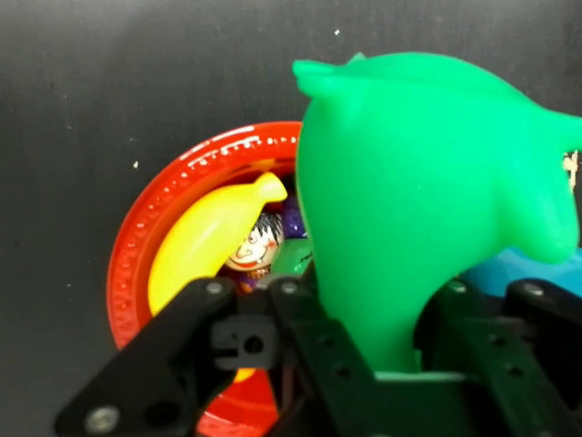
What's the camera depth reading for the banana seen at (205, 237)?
~23 cm
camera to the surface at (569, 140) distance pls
~11 cm
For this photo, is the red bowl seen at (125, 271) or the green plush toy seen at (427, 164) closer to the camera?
the green plush toy
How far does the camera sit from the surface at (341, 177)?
~11 cm
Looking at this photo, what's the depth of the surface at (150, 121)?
~26 cm
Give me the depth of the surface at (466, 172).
~10 cm
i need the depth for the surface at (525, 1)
~28 cm
